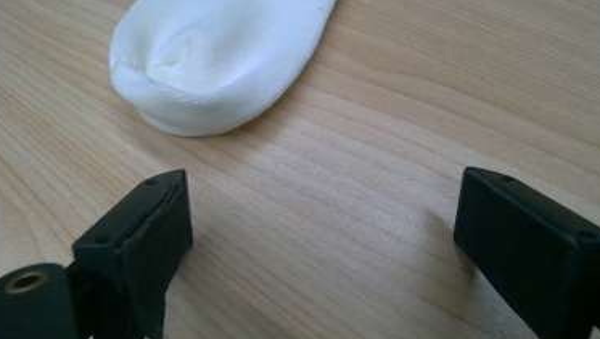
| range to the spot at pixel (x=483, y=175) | 8.0 cm |
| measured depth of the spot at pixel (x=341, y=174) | 11.3 cm |
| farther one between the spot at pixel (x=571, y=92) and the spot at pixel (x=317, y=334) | the spot at pixel (x=571, y=92) |
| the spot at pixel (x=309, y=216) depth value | 10.6 cm |
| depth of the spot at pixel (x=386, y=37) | 14.4 cm |
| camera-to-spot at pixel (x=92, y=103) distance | 12.5 cm |
